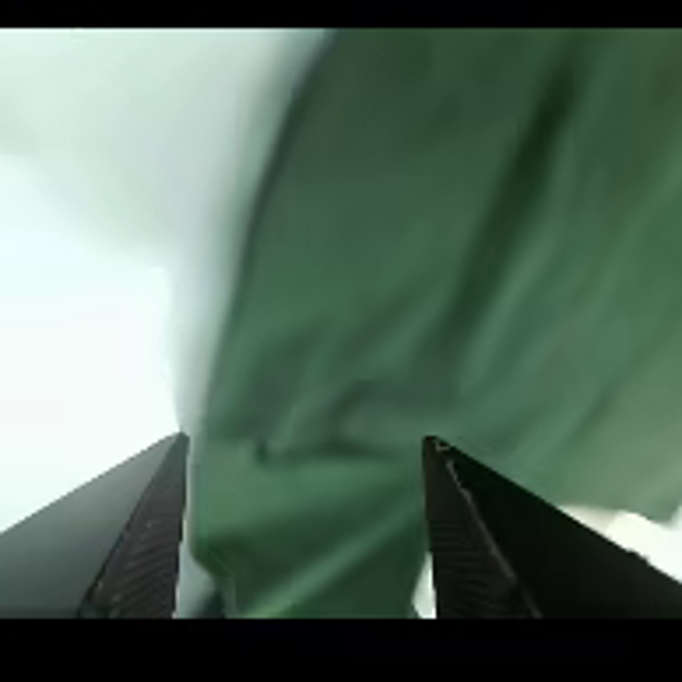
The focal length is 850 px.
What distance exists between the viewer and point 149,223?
0.640 ft

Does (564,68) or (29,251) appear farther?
(564,68)

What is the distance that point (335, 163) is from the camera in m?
0.221

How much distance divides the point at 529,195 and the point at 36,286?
17.2 cm

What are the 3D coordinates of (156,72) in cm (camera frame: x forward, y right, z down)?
(17.2, -3.8, -5.5)

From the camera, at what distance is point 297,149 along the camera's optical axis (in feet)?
0.689

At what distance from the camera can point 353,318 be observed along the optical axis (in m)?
0.270

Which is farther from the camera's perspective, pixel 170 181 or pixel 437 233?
pixel 437 233

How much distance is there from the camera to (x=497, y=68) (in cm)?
23.9

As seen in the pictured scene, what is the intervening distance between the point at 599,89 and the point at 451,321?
93mm

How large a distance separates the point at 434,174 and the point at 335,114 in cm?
4.9

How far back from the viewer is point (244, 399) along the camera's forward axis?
10.21 inches

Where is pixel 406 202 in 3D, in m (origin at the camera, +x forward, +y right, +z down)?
(0.250, 0.019, -0.041)

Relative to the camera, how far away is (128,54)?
0.165 m

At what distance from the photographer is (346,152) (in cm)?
22.2

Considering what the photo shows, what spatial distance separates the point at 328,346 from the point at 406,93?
8.5cm

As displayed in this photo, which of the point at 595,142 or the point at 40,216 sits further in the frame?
the point at 595,142

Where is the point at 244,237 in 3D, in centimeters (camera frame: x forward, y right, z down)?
(21.7, -2.5, -2.7)

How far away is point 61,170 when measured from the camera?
0.172 m

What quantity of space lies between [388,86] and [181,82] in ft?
0.200

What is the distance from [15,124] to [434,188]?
0.131 m
